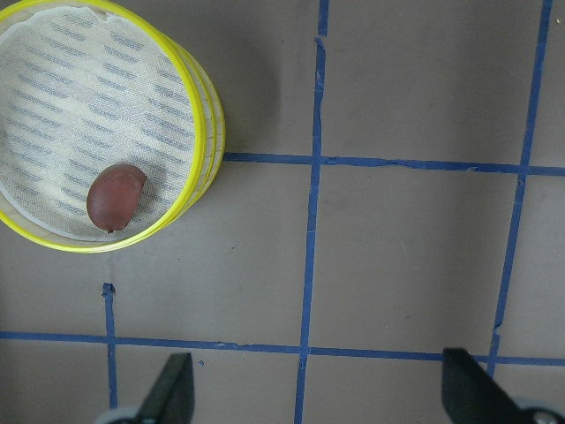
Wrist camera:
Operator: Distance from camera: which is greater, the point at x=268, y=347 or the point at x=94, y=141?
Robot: The point at x=268, y=347 is the farther one.
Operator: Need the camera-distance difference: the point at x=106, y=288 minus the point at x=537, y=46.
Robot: 6.7 centimetres farther.
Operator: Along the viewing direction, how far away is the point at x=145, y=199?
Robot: Estimated at 40.0 centimetres.
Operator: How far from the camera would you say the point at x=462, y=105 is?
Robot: I'd estimate 45.4 centimetres.
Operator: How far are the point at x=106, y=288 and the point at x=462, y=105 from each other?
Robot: They're about 47.0 centimetres apart.
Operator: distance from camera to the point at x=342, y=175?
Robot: Roughly 47.2 centimetres from the viewpoint.
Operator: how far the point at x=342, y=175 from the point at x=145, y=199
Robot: ~21.7 centimetres
